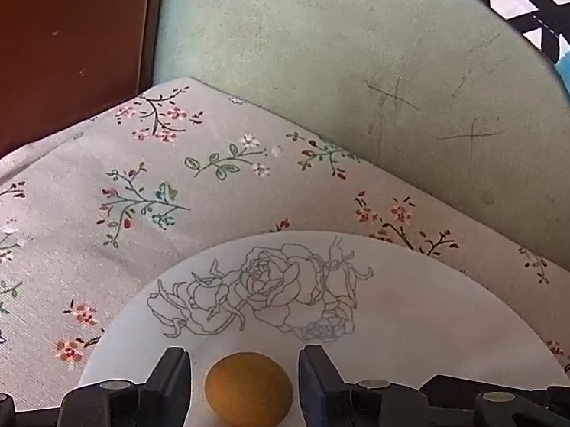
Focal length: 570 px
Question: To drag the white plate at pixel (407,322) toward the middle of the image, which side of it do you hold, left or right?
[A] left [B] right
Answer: A

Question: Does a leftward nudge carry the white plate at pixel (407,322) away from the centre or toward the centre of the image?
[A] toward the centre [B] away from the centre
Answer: A

